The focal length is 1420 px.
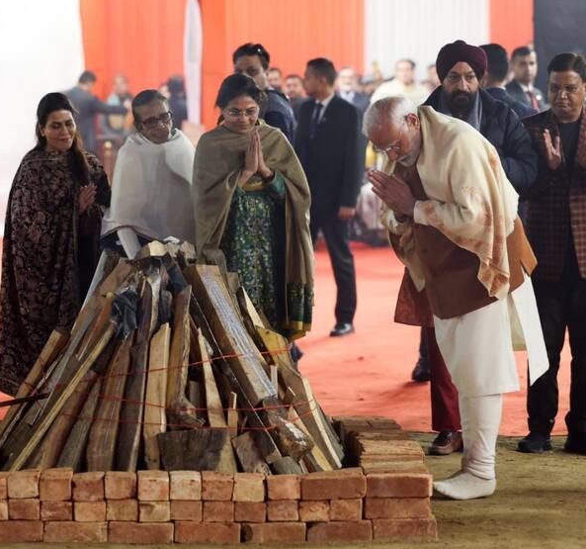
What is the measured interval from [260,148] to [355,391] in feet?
5.90

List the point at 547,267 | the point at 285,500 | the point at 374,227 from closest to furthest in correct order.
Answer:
the point at 285,500, the point at 547,267, the point at 374,227

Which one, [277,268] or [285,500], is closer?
[285,500]

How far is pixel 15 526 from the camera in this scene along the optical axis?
4845mm

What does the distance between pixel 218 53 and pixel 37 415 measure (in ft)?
38.7

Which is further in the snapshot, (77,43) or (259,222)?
(77,43)

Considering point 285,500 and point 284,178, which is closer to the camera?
point 285,500

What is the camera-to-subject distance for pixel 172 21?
17.0 metres

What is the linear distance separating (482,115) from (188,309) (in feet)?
6.10

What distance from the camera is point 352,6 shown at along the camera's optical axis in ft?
55.5

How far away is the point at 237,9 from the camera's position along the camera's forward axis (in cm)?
1680

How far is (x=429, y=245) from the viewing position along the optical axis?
550 cm

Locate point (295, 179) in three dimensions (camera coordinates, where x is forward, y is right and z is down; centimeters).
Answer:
(664, 1, -44)

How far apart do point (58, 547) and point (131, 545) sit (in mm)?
247

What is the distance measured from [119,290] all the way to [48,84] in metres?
11.7

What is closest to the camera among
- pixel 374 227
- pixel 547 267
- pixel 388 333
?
pixel 547 267

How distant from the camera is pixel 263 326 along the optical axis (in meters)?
5.71

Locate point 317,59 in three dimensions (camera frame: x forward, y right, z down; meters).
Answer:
(9.83, 0.17, -1.49)

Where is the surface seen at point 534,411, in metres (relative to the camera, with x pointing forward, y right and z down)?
(6.36, 1.08, 0.61)

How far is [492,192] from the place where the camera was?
5.34m

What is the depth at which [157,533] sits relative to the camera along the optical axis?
15.9 feet

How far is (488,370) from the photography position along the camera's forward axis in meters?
5.43

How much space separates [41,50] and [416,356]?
30.1 ft
